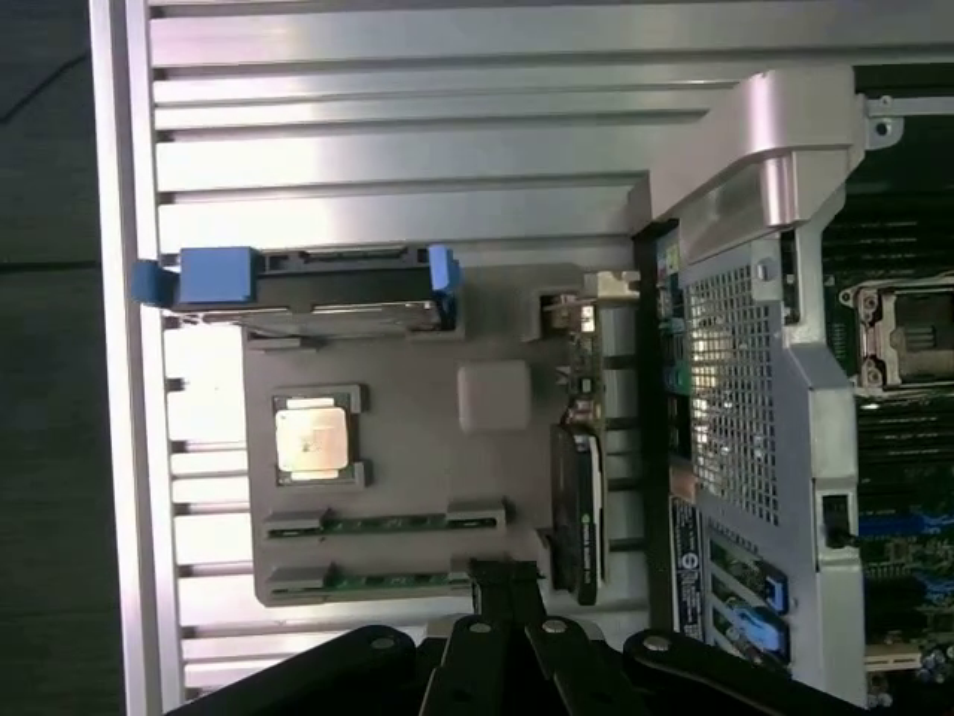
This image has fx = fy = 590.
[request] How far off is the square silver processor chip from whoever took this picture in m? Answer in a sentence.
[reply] The distance from the camera to the square silver processor chip comes out to 0.352 meters.
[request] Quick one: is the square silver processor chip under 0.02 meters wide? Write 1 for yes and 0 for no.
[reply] 0
